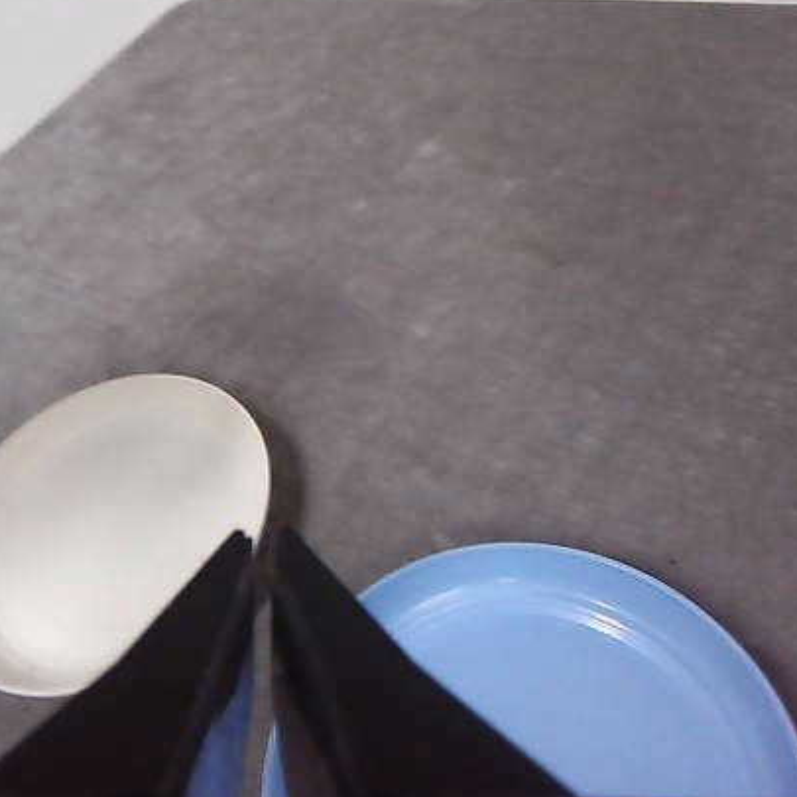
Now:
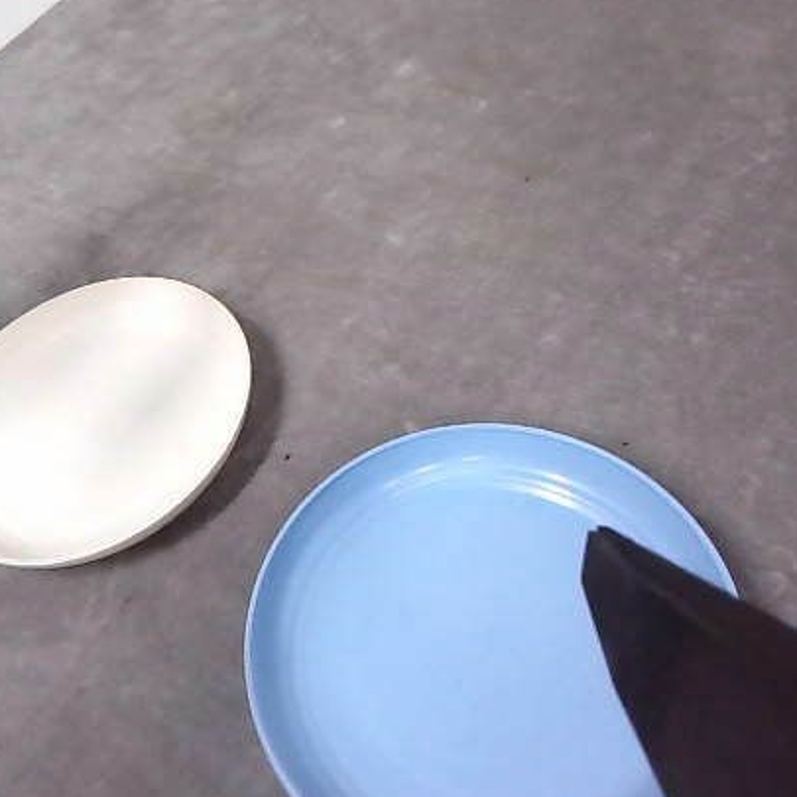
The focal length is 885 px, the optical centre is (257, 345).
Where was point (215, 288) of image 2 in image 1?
[234, 384]
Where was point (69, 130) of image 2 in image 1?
[90, 216]
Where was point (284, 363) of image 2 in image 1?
[306, 465]
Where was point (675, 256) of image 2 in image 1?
[720, 350]
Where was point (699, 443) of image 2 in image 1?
[756, 563]
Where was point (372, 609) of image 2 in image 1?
hidden
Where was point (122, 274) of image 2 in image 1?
[141, 369]
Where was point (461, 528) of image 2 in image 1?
[497, 658]
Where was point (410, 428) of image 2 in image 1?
[441, 541]
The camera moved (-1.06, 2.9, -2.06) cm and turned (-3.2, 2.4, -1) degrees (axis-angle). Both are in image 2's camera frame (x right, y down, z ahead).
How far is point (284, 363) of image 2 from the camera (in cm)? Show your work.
In image 1: (306, 465)
Lens distortion: small
Without the rotation = (306, 465) rotated by (3.2, -2.4, 1) degrees = (267, 415)
Parallax in y = 415 - 363 = 52 px
Pixels from centre = 415 - 345 = 70 px
Depth = (focal length × move down - pixels from centre × move ahead) / parallax = (885 × 2.9 - 70 × (-2.06)) / 52 = (2566.5 - (-144.2)) / 52 = 2710.7 / 52 = 52.1 cm
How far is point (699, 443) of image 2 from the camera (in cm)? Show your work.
In image 1: (756, 563)
Lens distortion: small
Without the rotation = (756, 563) rotated by (3.2, -2.4, 1) degrees = (699, 515)
Parallax in y = 515 - 443 = 72 px
Pixels from centre = 515 - 345 = 170 px
Depth = (focal length × move down - pixels from centre × move ahead) / parallax = (885 × 2.9 - 170 × (-2.06)) / 72 = (2566.5 - (-350.2)) / 72 = 2916.7 / 72 = 40.5 cm
